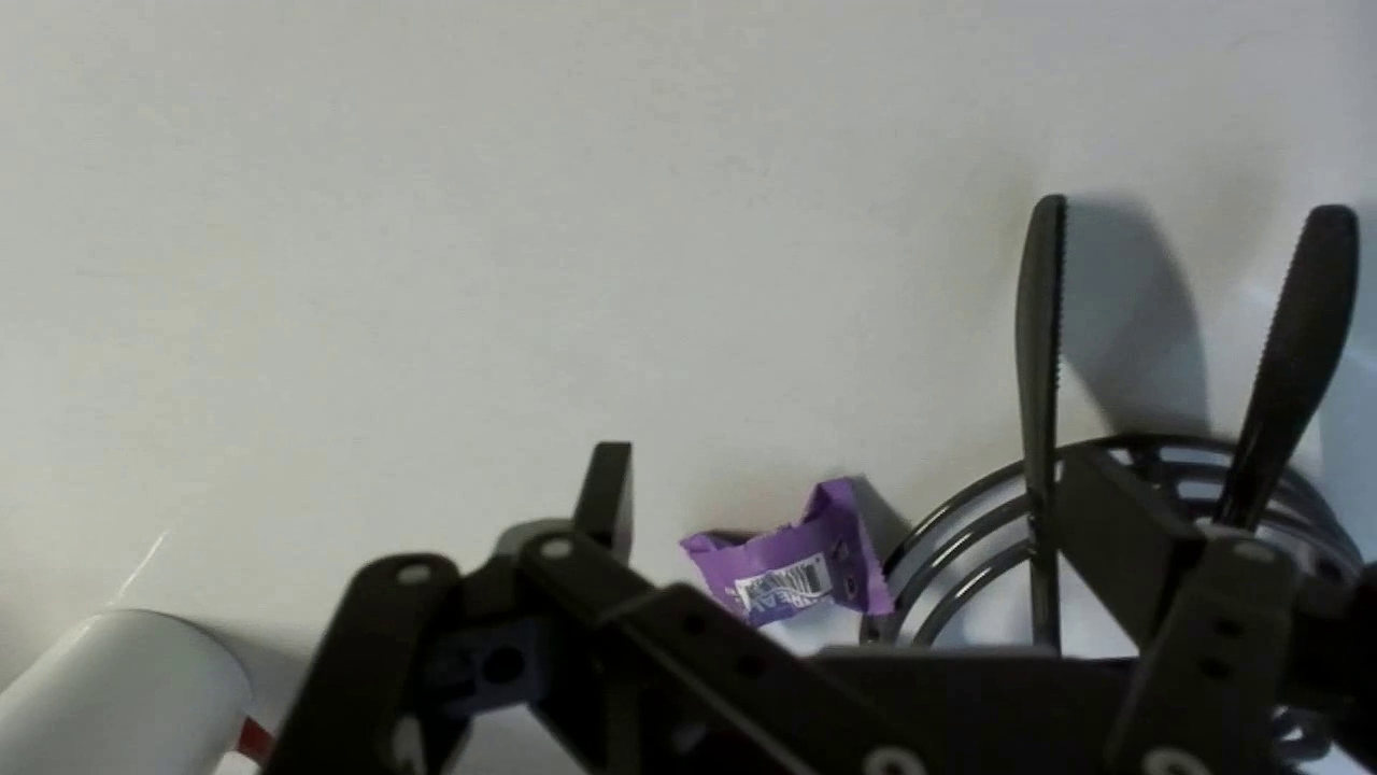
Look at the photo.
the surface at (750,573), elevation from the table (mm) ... 22
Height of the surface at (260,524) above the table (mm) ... 0
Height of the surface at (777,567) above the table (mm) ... 22
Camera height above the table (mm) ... 216
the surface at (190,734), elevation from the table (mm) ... 35
